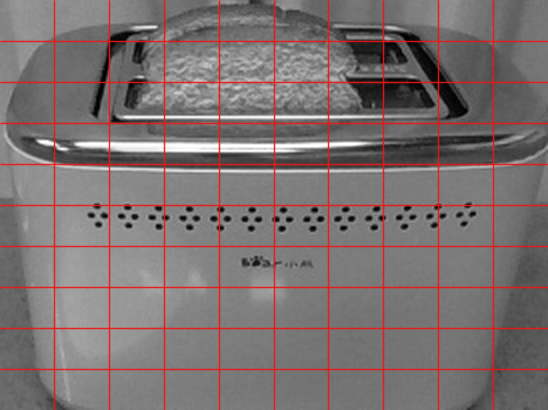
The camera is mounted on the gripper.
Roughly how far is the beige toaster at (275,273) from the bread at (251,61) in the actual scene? 96 millimeters
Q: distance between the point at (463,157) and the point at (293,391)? 147 millimeters
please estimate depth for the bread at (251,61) 348 millimeters
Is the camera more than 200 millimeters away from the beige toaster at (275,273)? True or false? True
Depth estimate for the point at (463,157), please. 347 millimeters
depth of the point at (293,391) 409 millimeters
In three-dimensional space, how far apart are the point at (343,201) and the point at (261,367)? 103 millimeters
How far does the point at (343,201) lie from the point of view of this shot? 349 millimeters
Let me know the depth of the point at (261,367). 399 millimeters
